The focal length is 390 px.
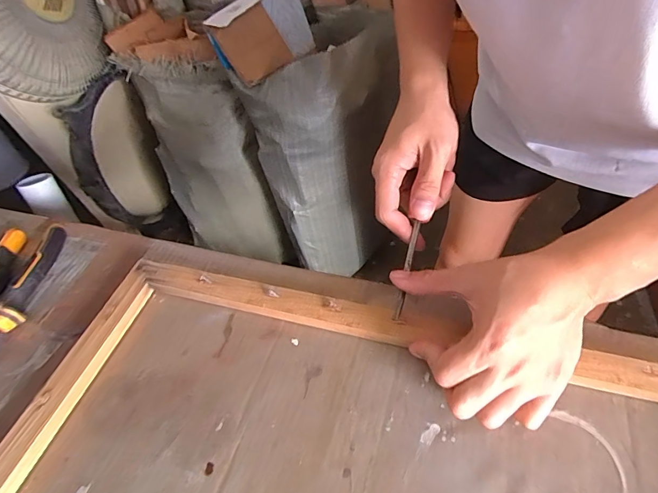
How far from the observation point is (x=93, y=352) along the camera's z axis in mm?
327

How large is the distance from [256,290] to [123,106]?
3.521 ft

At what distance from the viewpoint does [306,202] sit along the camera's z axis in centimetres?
94.3

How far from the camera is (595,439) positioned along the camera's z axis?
254mm

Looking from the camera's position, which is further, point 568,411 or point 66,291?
point 66,291

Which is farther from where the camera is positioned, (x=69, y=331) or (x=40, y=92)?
(x=40, y=92)

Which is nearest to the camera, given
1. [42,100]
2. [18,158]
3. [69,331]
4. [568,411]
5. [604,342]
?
[568,411]

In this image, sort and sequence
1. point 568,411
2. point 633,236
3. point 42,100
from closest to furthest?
point 633,236 → point 568,411 → point 42,100

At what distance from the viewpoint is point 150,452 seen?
28.7 cm

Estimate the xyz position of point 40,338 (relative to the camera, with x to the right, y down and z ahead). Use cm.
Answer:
(-24.8, 7.9, 35.9)

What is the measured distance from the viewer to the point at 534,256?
0.887 feet

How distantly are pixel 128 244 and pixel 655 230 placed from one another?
0.450 metres

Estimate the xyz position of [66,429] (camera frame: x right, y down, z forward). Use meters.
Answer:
(-0.191, 0.134, 0.303)

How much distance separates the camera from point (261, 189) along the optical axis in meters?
1.066

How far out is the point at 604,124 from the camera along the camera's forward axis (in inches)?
10.86

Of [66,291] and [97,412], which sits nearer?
[97,412]

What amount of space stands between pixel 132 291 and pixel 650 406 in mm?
417

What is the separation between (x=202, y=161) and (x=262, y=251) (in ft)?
1.135

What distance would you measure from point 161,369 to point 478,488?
0.249 meters

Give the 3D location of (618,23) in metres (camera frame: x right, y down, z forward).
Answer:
(0.149, -0.115, 0.193)

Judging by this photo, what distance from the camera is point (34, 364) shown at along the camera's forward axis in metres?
0.343

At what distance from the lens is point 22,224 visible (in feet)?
1.509

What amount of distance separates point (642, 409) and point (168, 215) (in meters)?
1.302
